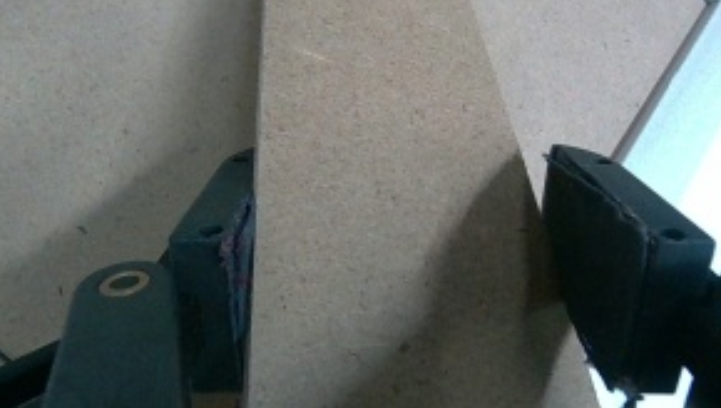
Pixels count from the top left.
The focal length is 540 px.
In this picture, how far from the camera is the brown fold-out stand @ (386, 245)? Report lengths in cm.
8.5 centimeters
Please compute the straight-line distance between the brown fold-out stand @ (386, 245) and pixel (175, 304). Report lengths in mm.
33 millimeters
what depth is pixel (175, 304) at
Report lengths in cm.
6.7 centimeters
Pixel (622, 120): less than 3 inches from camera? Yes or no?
No
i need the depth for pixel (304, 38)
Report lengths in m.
0.098 meters
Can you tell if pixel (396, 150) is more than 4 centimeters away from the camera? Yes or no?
Yes
